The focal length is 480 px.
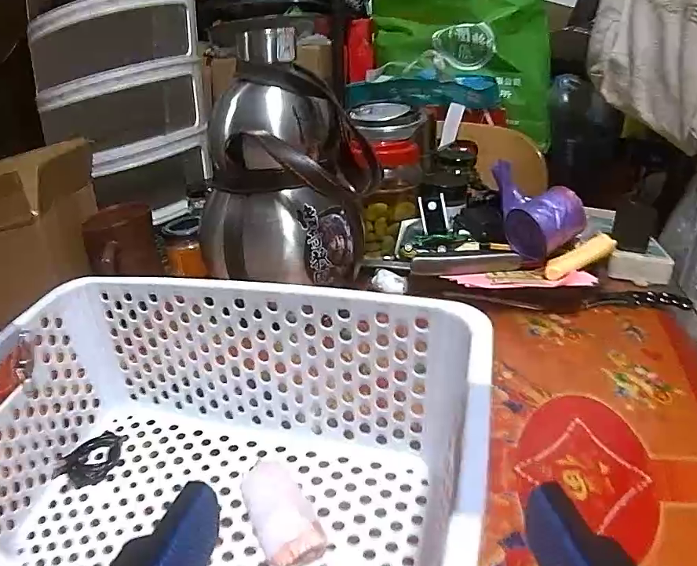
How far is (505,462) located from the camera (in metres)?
0.309

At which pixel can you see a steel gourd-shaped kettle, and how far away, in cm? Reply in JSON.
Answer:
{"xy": [283, 197], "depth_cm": 40.9}

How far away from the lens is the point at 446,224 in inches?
21.27

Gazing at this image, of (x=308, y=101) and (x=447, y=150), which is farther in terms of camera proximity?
(x=447, y=150)

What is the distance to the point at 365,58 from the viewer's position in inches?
40.58

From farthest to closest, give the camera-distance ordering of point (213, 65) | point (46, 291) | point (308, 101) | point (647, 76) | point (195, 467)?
1. point (213, 65)
2. point (647, 76)
3. point (46, 291)
4. point (308, 101)
5. point (195, 467)

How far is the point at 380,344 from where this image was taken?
0.932ft

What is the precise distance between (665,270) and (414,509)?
0.474 meters

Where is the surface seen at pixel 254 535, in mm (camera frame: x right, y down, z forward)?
(-58, 148, 256)

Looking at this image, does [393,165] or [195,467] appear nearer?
[195,467]

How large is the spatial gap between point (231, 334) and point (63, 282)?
0.290m

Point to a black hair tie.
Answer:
[92, 450]

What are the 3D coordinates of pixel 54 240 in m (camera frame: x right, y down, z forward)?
(-0.319, -0.058, 0.456)

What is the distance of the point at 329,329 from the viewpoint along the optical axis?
0.954ft

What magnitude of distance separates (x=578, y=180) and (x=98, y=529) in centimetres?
106.6

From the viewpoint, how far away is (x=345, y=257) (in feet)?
1.446

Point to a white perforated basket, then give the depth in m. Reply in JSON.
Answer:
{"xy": [252, 290], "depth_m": 0.294}

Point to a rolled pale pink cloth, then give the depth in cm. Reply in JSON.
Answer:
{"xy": [283, 513], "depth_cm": 24.3}

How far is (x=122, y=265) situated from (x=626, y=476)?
0.514m

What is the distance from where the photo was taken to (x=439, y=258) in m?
0.497

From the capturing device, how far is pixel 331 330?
0.290 metres
